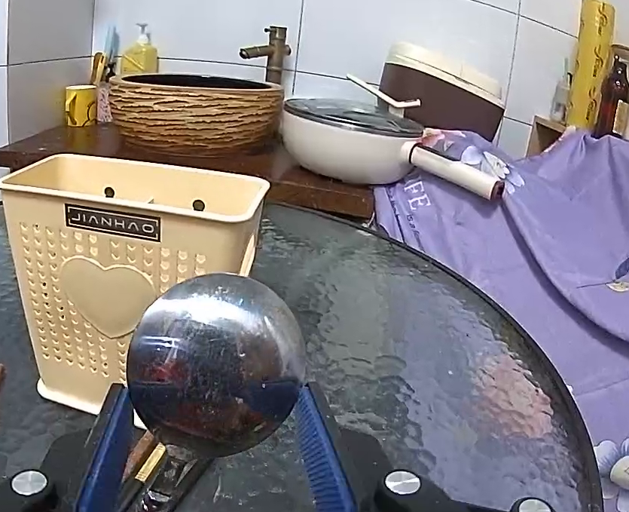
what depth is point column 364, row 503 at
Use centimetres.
7.3
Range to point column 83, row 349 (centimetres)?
25.1
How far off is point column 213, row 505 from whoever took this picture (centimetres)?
23.2
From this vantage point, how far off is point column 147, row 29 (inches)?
43.1
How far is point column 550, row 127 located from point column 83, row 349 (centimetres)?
124.4
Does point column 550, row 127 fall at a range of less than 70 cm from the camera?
No.
